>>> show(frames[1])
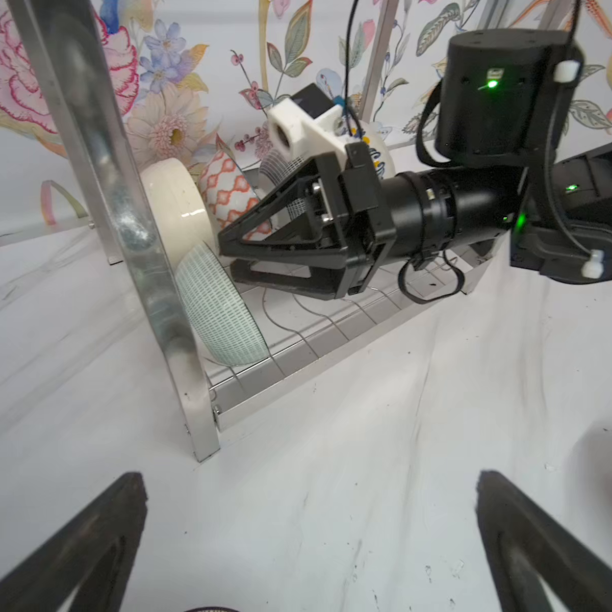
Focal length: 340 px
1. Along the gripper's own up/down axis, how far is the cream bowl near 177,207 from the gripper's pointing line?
1.6 cm up in the tool frame.
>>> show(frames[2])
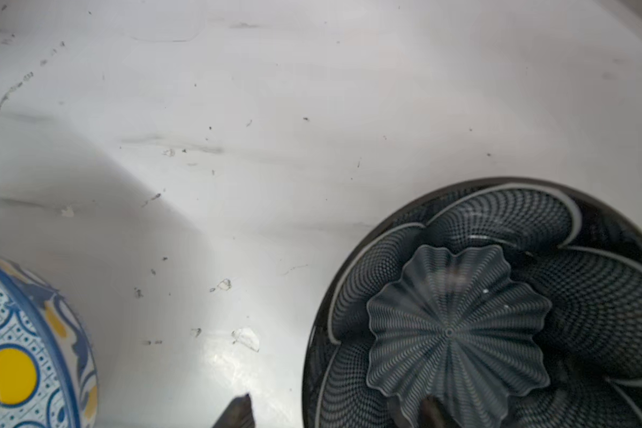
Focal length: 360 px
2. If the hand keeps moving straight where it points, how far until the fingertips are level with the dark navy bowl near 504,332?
Roughly 4.9 cm ahead of the tips.
